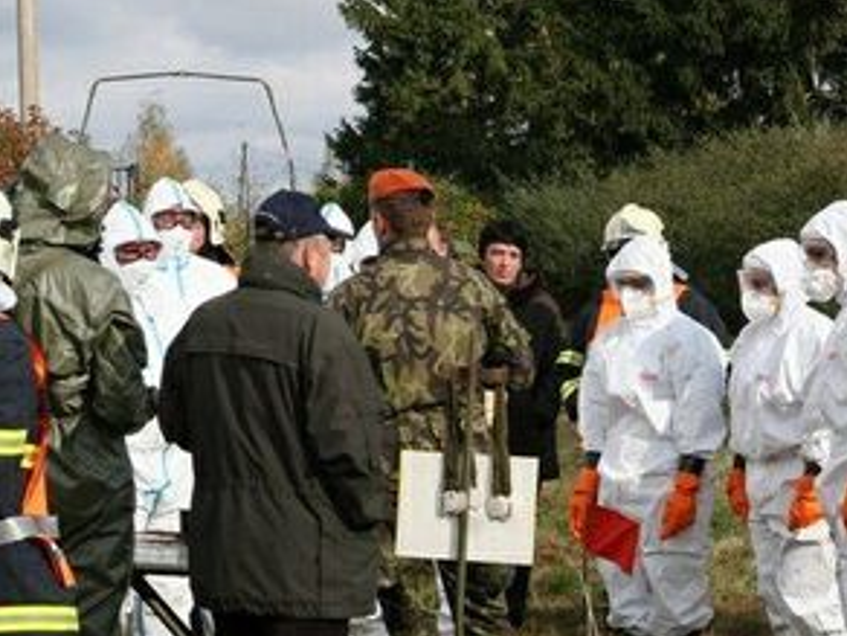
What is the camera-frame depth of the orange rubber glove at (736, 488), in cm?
868.0
